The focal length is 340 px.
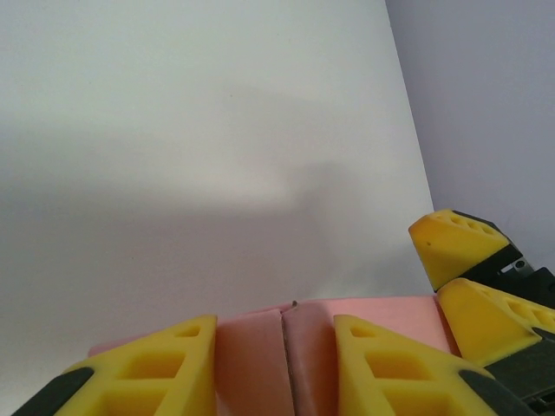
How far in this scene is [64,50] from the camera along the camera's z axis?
14.8cm

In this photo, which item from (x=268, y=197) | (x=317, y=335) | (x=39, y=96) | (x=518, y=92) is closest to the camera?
(x=317, y=335)

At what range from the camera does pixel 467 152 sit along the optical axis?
0.647m

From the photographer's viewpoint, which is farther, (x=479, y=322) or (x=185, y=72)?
(x=185, y=72)

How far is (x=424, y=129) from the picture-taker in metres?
0.689

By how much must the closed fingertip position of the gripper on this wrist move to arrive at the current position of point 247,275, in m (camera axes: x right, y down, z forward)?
(-0.018, 0.007, 0.116)

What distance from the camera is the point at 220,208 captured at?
0.203m

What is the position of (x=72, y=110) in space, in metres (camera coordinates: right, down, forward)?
(-0.088, -0.042, 0.146)

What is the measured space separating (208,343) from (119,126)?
0.410 ft

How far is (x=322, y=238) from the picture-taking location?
0.929 ft

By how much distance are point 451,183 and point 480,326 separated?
57.6 centimetres

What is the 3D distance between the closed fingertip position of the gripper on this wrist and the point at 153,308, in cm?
8.7

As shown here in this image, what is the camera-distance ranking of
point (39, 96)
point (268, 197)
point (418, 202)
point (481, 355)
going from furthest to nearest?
point (418, 202) → point (268, 197) → point (481, 355) → point (39, 96)

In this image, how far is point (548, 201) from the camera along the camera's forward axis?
0.580 metres

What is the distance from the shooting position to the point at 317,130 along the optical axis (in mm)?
315

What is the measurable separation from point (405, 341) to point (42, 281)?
12.6 cm

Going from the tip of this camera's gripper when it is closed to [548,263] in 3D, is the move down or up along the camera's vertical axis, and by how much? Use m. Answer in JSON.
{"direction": "down", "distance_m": 0.061}

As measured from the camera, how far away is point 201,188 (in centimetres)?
19.5

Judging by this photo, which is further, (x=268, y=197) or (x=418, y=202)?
(x=418, y=202)

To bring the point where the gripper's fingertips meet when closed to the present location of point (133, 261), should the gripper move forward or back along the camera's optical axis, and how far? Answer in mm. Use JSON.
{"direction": "forward", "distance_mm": 62}

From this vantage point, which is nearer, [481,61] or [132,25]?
[132,25]

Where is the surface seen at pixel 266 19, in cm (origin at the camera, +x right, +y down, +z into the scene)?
(-0.6, -15.8, 28.3)

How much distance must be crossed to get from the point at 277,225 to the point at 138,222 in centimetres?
10.5

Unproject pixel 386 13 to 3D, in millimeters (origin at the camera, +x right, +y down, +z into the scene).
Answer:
(192, -334, 579)

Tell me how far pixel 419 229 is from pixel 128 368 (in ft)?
0.661

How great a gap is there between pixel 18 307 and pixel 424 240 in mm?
220

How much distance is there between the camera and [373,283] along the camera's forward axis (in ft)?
1.120
